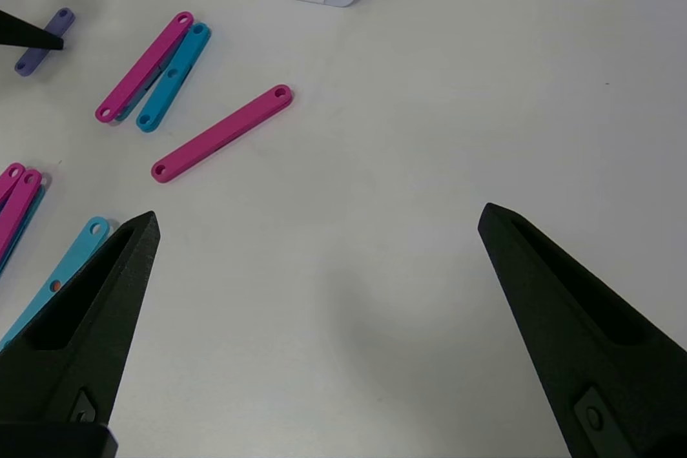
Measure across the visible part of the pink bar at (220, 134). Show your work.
True span ≈ 12.8 cm
Edge pixels: (153, 177), (290, 90)
Span in the image = √((290 − 153)² + (177 − 90)²) = 162 px
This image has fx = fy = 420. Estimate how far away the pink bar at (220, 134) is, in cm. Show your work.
Distance = focal length × true span ÷ span in the image = 420 × 12.8 ÷ 162 = 33.2 cm
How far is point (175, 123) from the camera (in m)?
0.35
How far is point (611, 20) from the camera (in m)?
0.30
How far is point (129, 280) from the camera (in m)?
0.10
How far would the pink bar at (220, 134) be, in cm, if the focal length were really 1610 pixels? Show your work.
Distance = focal length × true span ÷ span in the image = 1610 × 12.8 ÷ 162 = 127.2 cm
